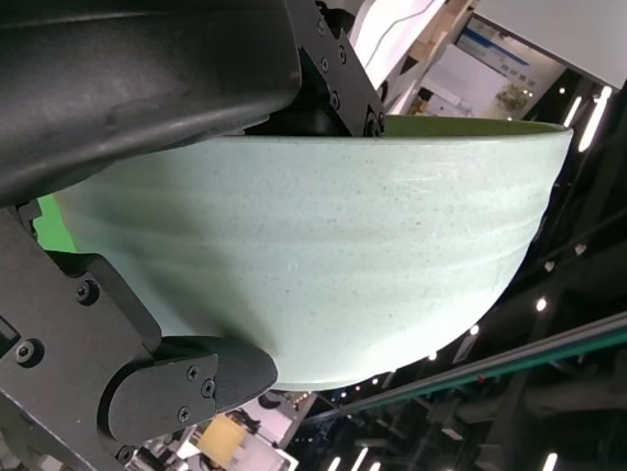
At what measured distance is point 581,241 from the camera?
544.6 centimetres

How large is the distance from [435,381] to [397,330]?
6.793 m

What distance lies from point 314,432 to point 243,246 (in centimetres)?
777.7

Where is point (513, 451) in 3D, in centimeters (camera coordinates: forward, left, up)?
(477.4, -192.8, -208.1)

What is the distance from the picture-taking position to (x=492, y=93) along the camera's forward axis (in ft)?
20.692

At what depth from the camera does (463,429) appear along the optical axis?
596.5 centimetres

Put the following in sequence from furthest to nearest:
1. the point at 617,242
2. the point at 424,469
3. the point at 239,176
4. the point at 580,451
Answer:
the point at 424,469 → the point at 617,242 → the point at 580,451 → the point at 239,176

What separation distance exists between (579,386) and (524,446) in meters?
0.864

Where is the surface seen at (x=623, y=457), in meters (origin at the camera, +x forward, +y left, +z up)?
(3.852, -2.427, -1.735)

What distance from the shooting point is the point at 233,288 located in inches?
4.05

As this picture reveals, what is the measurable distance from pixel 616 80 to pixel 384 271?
46.53 inches

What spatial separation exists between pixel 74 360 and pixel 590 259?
6.000 m

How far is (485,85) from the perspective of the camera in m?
6.307

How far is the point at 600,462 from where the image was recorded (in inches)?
157.84

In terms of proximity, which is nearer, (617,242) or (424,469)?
(617,242)

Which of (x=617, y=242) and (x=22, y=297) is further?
(x=617, y=242)

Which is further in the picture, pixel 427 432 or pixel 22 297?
pixel 427 432

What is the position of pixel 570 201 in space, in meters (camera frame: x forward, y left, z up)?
(6.080, -3.158, 0.414)

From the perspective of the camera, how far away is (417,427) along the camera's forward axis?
6936 millimetres

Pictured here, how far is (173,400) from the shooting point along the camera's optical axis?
8.1cm

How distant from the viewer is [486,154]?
9.3 centimetres

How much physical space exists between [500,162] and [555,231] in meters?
6.658

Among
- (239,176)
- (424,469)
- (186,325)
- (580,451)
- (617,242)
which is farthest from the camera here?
(424,469)
